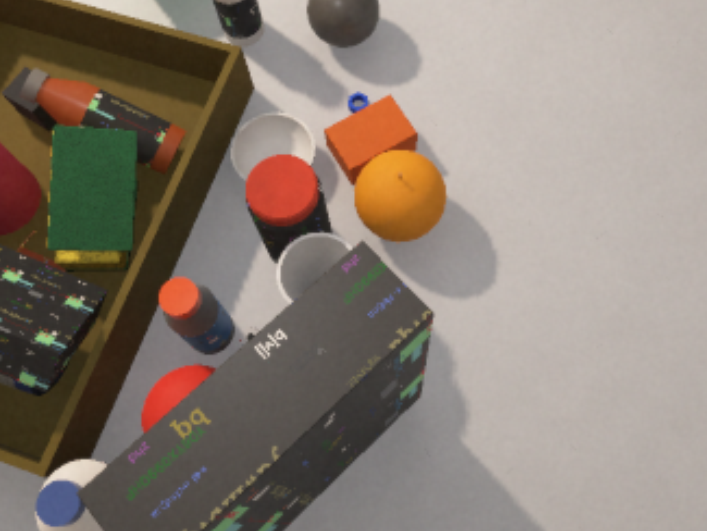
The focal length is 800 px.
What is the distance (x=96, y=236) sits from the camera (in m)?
0.70

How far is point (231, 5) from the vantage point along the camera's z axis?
759 millimetres

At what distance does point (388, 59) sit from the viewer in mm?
814

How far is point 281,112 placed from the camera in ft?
2.63

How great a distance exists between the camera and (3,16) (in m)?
0.83

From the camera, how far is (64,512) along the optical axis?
57.1 centimetres

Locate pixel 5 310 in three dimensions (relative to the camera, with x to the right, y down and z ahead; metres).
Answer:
(-0.262, 0.031, 0.619)

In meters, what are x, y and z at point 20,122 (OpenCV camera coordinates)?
(-0.336, -0.146, 0.810)

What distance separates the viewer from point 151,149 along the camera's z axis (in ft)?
2.43

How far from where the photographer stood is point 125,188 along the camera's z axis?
70.8cm

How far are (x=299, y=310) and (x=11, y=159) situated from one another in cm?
42.0

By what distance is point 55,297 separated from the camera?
0.66m

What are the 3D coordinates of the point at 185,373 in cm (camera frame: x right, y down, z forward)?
(-13.5, 8.3, 66.1)
